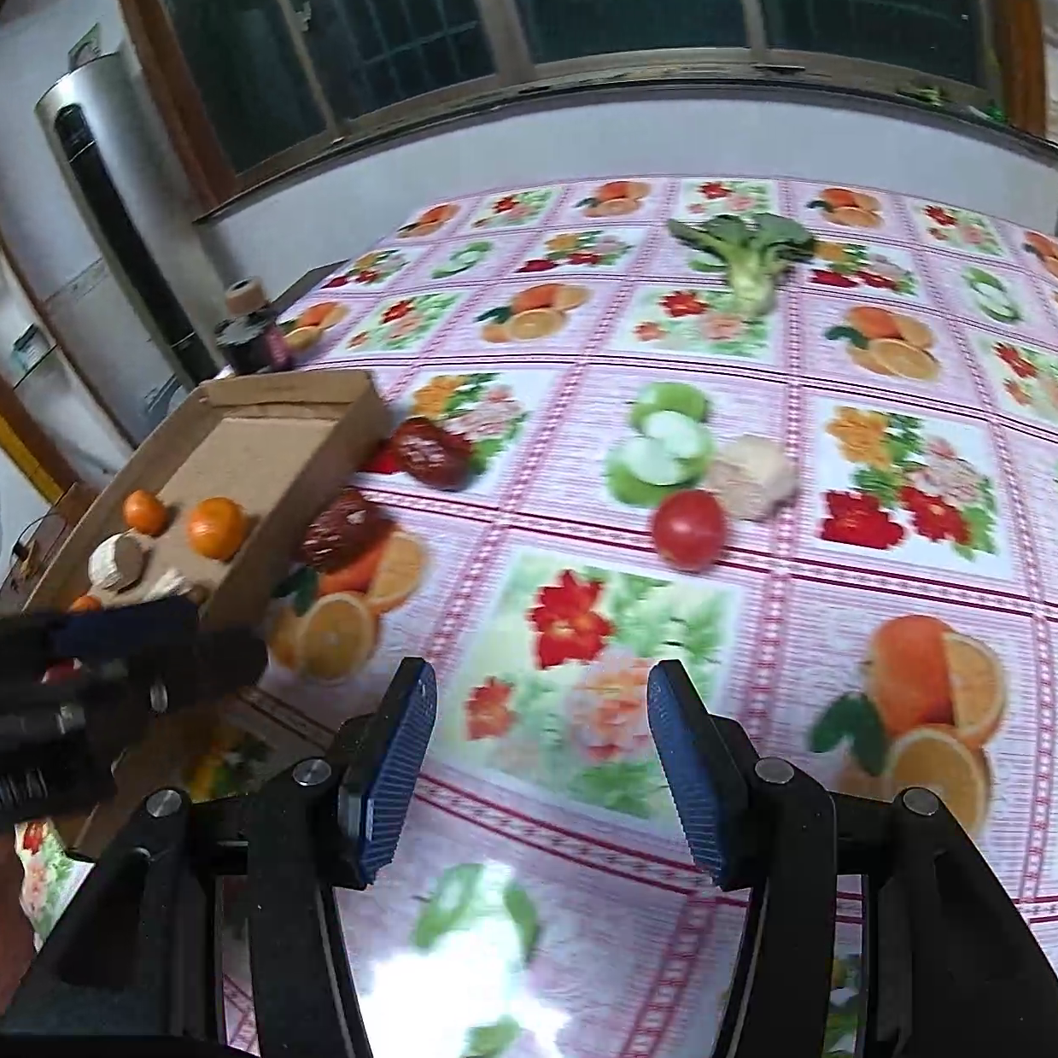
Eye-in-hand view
Edge to edge, how wide is the small red tomato at column 687, row 523? 0.029 meters
What's the camera's distance to the box? 0.327 meters
Need depth of the small red tomato at column 687, row 523 from the camera. 0.187 meters
